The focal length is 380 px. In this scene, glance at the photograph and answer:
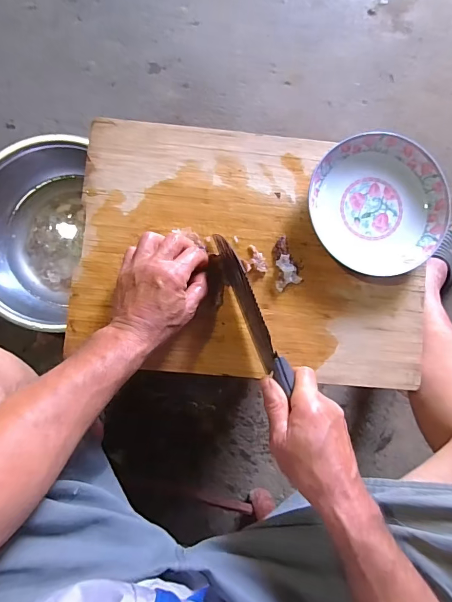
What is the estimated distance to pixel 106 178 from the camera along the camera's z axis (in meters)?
0.474

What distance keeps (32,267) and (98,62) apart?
43.6cm

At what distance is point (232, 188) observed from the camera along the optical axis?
1.585 ft

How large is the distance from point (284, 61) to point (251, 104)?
0.394 ft

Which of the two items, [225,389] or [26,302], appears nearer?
[26,302]

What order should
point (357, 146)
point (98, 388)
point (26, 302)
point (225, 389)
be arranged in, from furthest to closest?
point (225, 389), point (26, 302), point (357, 146), point (98, 388)

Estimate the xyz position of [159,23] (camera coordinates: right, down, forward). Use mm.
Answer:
(-138, -579, 760)

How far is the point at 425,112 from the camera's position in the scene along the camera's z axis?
81.7cm

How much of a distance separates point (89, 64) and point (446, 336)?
32.65 inches

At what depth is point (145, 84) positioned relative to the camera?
75.7 cm

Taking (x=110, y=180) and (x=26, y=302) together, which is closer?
(x=110, y=180)

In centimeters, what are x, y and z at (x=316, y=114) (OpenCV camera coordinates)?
(19.5, -40.4, 79.9)

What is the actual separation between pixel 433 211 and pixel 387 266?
0.316 ft

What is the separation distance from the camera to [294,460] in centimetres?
36.1

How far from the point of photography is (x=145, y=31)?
758mm

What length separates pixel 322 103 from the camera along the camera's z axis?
795 millimetres

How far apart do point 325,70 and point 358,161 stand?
17.36 inches

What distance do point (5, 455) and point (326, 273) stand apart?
0.380 meters

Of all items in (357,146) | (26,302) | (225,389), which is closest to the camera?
(357,146)

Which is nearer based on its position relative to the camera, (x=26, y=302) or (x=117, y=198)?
(x=117, y=198)

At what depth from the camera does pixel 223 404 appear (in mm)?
789

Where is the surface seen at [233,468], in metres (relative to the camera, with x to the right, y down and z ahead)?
(0.016, 0.329, 0.778)

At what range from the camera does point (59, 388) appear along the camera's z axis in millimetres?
338
